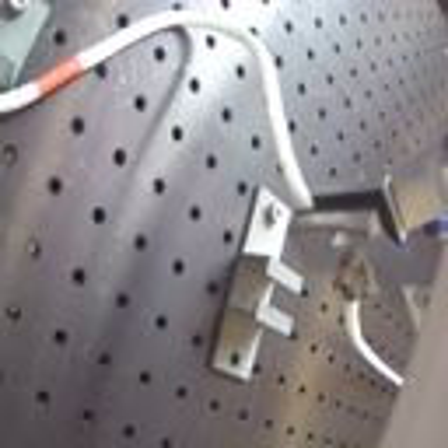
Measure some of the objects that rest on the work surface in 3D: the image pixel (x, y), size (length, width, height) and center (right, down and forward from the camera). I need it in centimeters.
silver metal bracket: [250, 313]; [8.6, 3.8, 2.9]; [2.6, 3.0, 21.5] cm

